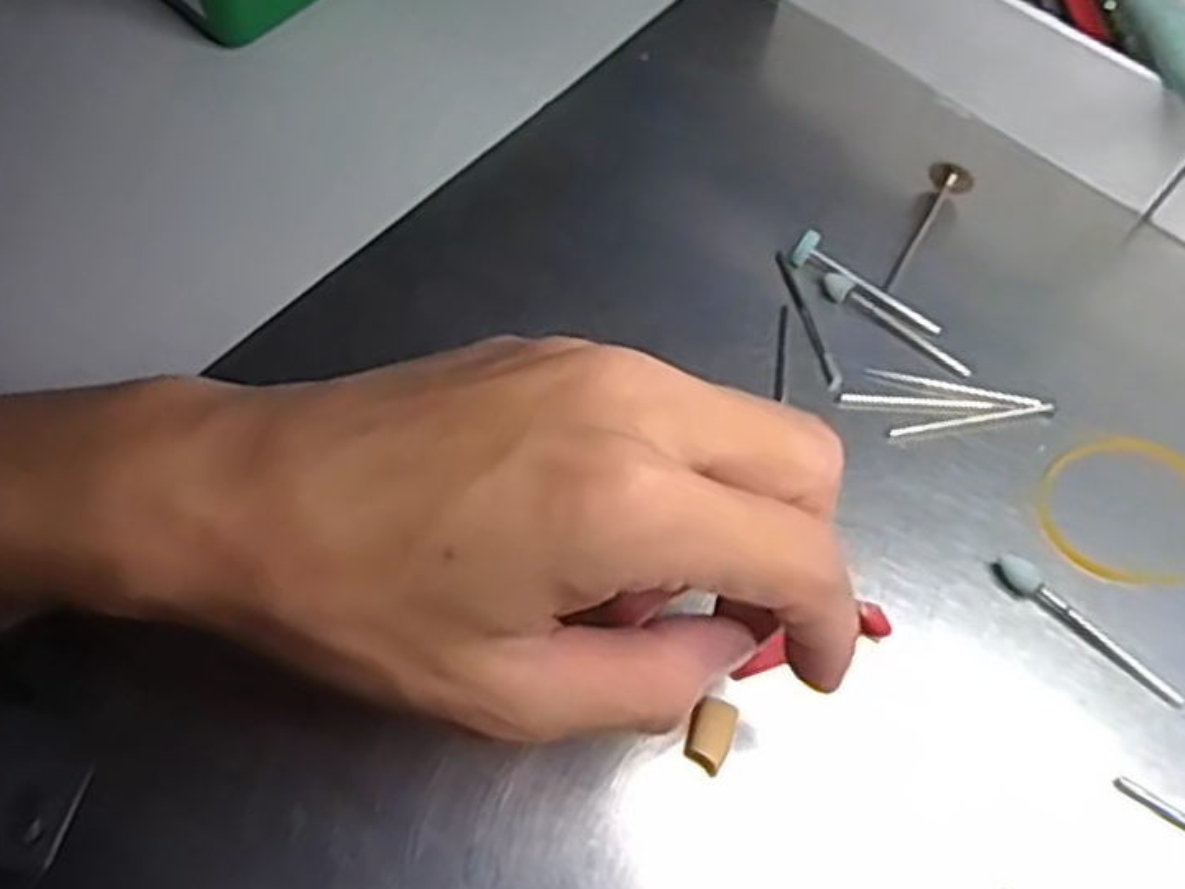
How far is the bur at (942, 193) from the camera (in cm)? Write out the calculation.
Edge pixels: (967, 169), (883, 286)
Actual size ≈ 4.0 cm
Size in the image = √((967 - 883)² + (286 - 169)²) = 144 px
Focal length ≈ 1090 px
Depth = focal length × actual size / size in the image = 1090 × 4.0 / 144 = 30.3 cm
